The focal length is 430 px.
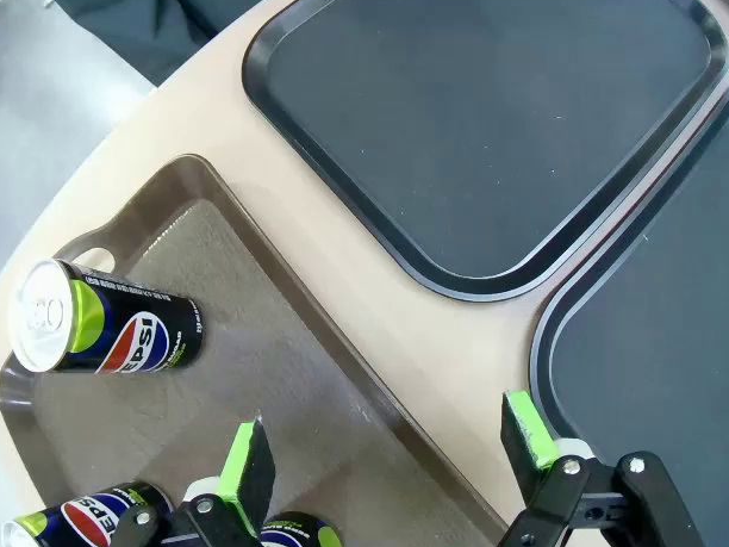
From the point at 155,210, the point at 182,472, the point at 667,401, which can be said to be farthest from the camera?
the point at 155,210

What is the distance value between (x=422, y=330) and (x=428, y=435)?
0.194ft

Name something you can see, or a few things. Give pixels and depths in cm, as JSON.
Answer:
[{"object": "Pepsi cans", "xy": [110, 335], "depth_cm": 16.9}, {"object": "tabletop", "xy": [336, 261], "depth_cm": 25.6}, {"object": "brown tray", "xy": [276, 393], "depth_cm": 24.7}]

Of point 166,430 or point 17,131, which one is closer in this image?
point 166,430

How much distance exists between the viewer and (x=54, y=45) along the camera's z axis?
118.1 cm

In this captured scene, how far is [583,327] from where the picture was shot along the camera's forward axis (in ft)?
0.744

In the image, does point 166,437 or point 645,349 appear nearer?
point 645,349

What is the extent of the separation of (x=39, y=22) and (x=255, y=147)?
1.913 m

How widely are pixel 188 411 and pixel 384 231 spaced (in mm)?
169

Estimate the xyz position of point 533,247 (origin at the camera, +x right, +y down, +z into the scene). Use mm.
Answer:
(97, -15, 237)

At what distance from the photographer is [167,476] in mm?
250

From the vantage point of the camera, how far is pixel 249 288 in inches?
10.20

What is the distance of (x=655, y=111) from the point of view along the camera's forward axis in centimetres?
23.4

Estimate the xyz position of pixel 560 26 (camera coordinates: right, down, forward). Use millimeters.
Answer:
(141, -177, 253)

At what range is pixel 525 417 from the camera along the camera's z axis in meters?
0.111

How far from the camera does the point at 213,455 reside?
0.247 m

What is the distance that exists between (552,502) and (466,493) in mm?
159

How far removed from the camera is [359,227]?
257mm
